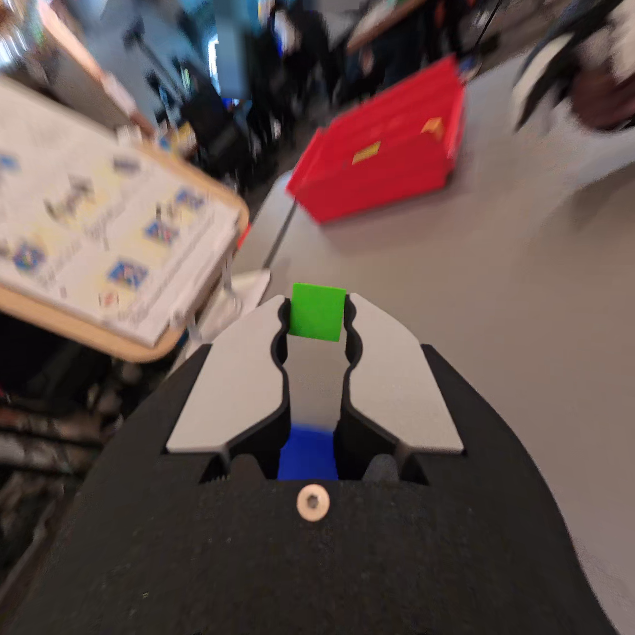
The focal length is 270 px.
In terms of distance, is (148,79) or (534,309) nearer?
(534,309)

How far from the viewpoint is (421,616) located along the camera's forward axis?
37 mm

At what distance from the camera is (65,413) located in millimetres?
1316

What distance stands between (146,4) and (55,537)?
674.2cm

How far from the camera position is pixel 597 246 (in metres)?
0.265

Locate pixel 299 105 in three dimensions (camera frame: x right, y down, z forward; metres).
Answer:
(-0.267, -3.199, 4.024)

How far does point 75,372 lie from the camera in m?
1.337

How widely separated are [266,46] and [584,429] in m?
4.091

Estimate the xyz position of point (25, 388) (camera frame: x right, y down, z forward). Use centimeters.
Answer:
(-133.6, 32.6, 122.0)

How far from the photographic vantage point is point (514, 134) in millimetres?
415

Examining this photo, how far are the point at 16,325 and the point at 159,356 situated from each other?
1.329 m

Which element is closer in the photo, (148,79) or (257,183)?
(257,183)

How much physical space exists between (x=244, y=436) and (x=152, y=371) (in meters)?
1.914

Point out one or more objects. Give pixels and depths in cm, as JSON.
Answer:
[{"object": "bench", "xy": [481, 309], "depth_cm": 29.4}, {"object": "green block", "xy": [317, 312], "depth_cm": 12.6}]

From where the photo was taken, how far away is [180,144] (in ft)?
8.431

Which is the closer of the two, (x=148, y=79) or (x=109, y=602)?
(x=109, y=602)

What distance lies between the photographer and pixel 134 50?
14.055 ft

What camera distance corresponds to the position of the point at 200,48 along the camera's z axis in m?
4.302
